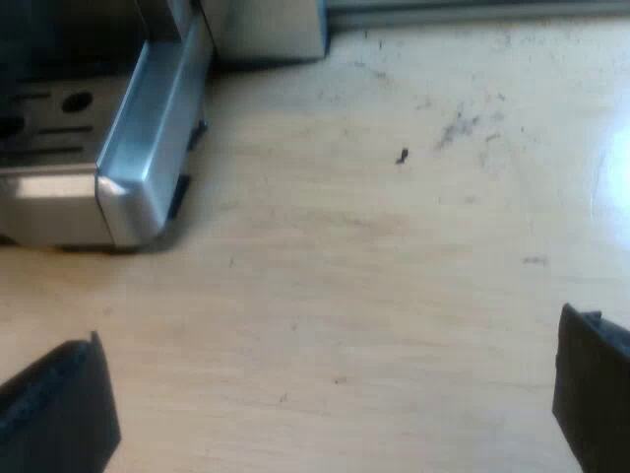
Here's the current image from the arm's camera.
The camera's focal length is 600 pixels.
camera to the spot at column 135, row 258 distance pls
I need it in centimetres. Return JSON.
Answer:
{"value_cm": 35}
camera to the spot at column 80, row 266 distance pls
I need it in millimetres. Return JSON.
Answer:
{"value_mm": 354}
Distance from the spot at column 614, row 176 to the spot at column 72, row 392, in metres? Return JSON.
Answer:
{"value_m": 0.32}
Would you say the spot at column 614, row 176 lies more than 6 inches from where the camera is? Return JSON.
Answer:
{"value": true}
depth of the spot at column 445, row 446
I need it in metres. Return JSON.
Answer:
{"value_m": 0.26}
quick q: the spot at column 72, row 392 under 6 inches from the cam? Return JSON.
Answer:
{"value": true}
